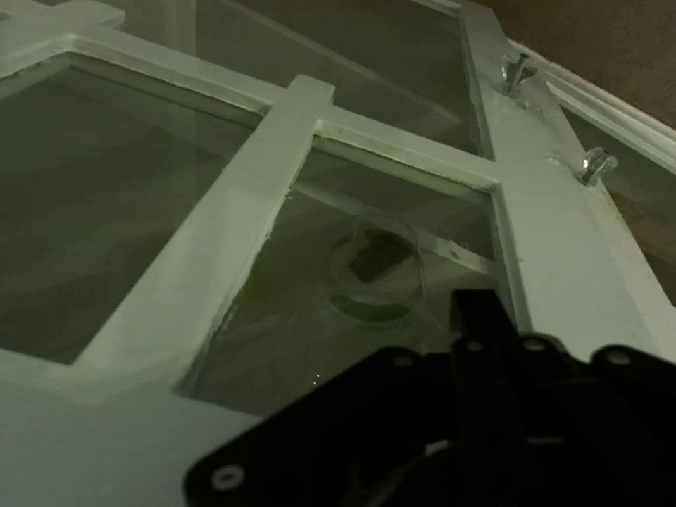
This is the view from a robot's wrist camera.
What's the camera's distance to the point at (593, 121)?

31.0 inches.

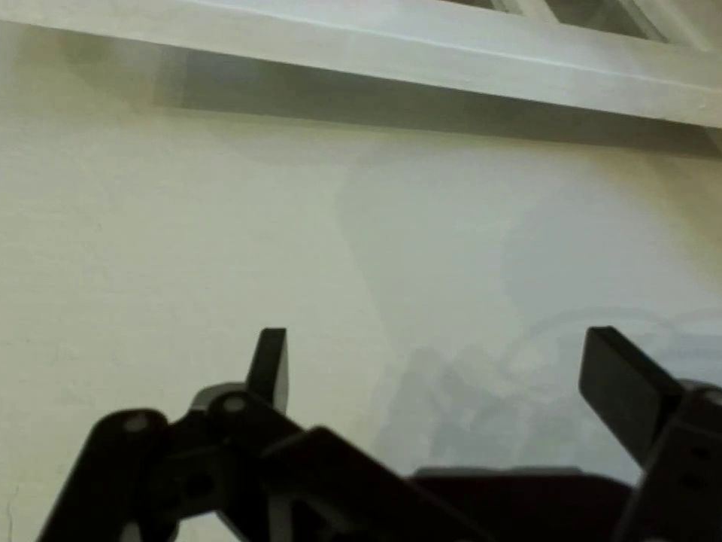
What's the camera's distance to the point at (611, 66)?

13.1 inches.

